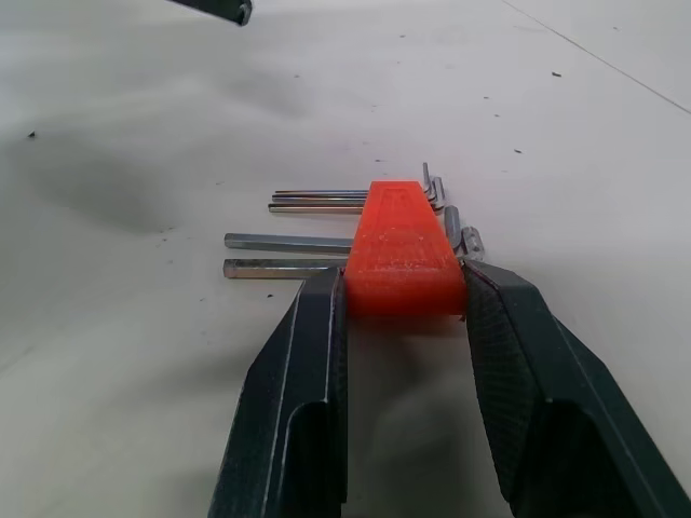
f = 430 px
**Range to the holder at 402,251?
A: 10 cm
B: 14 cm**
A

**Checking: how far is the holder at 402,251 from the point at 205,328?
A: 5 cm
B: 2 cm
C: 3 cm
D: 8 cm**
A

**Would you say the point at 222,245 sits under 5.7 cm away from the camera?
A: Yes
B: No**
B

**How much greater is the camera distance to the point at 395,459 than to the point at 279,398?
A: 1 cm
B: 2 cm**
B

